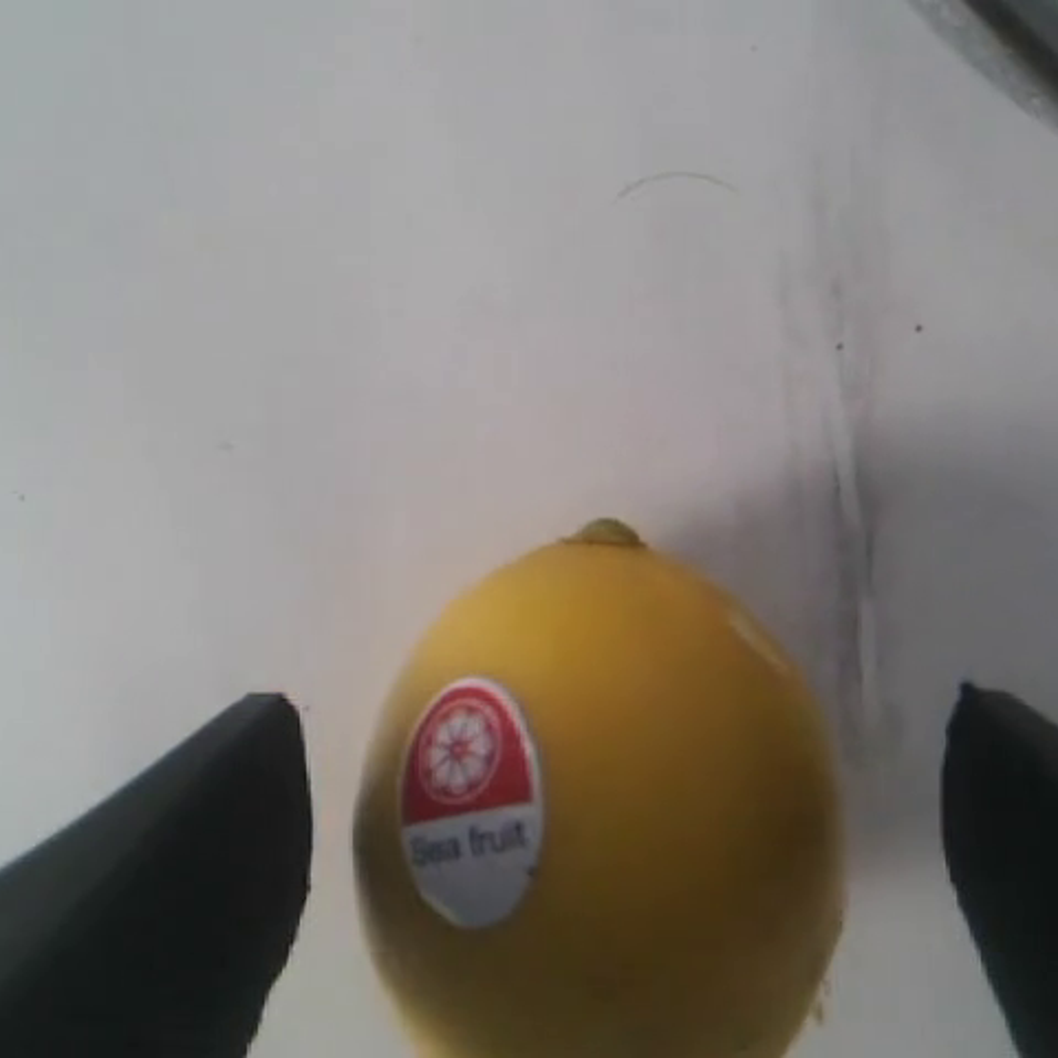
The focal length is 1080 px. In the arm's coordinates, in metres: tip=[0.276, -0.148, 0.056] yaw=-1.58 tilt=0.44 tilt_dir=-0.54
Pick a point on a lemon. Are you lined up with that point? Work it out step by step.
Lemon: at (600, 827)
Going straight down, the gripper lands at: (629, 769)
Error right in the picture ≈ -0.006 m
Error up in the picture ≈ -0.003 m
Picture right, in the arm's axes = (cos(yaw), sin(yaw)) = (cos(-1.58), sin(-1.58)) = (-0.009, -1.000)
Picture up, in the arm's axes = (-sin(yaw), cos(yaw)) = (1.000, -0.009)
Move = error right · picture right + error up · picture up = -0.006 · (-0.009, -1.000) + (-0.003) · (1.000, -0.009) = (-0.003, 0.006) m
New position = tip + move = (0.276, -0.148) + (-0.003, 0.006) = (0.273, -0.142) m
Length of the move = √((-0.003)² + 0.006²) = 0.007 m
Lined up (within 0.02 m)? 0.007 < 0.02, so yes
